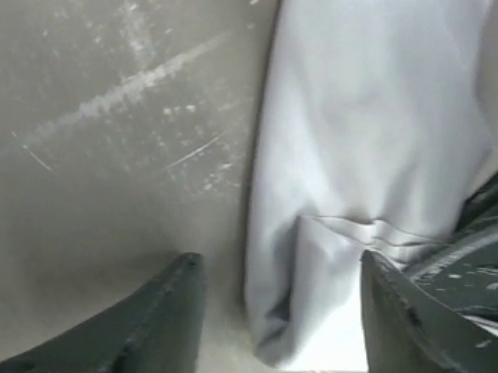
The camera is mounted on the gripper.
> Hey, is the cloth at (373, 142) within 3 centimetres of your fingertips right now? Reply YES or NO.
NO
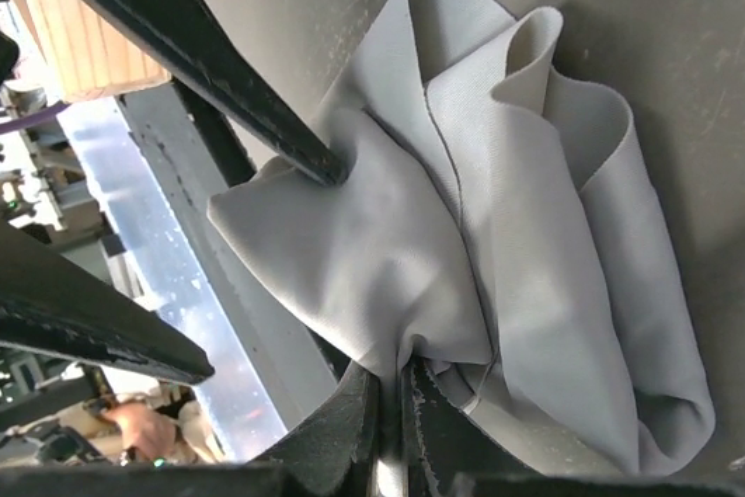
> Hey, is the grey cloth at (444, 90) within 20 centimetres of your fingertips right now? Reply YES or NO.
YES
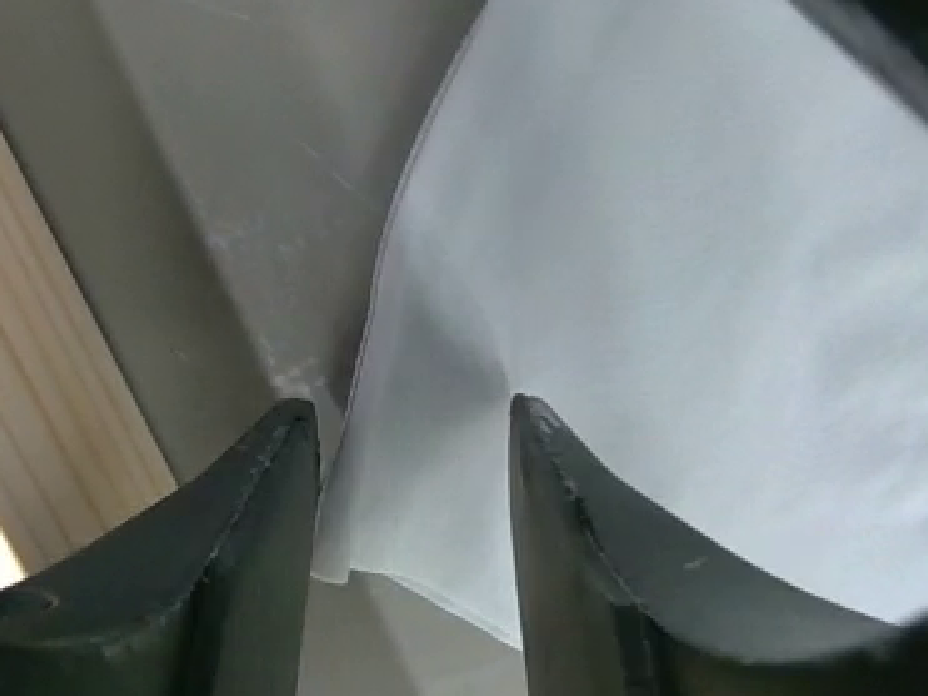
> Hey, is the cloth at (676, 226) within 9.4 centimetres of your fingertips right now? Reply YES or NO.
YES
